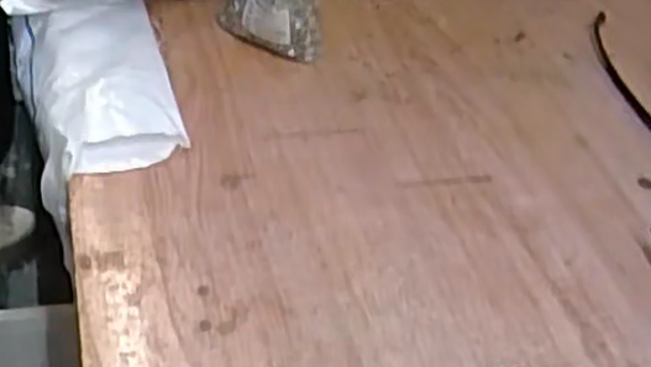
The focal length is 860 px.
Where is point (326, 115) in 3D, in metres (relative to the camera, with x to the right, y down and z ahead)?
(0.000, -0.045, 0.563)

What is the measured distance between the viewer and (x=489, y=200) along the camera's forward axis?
1.723 feet

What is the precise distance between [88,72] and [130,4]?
9.1 centimetres

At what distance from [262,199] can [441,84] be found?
0.177 m

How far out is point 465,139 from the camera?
0.565m

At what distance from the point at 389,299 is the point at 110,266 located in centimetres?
14.8

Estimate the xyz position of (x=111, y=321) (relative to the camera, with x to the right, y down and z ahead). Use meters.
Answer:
(-0.107, 0.069, 0.427)

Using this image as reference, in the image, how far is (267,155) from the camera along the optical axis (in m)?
0.531

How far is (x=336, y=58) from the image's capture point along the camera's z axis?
60.8 centimetres

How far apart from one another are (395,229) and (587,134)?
165 mm

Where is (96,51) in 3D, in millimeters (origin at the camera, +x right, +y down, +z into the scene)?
(-157, -91, 571)

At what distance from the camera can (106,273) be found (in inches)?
17.57

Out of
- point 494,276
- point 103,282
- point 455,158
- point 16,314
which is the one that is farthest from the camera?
point 16,314

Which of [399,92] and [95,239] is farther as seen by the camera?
[399,92]

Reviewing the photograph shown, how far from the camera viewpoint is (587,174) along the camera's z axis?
0.564 meters

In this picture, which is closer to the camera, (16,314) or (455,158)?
(455,158)

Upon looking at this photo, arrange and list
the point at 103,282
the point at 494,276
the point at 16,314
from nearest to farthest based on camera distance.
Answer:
the point at 103,282 < the point at 494,276 < the point at 16,314

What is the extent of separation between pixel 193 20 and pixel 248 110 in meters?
0.110

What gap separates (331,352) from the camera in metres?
0.433

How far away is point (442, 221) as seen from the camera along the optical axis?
514 millimetres

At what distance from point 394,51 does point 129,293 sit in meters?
0.282

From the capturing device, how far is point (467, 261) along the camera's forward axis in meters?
0.491

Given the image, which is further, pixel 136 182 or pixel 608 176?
pixel 608 176
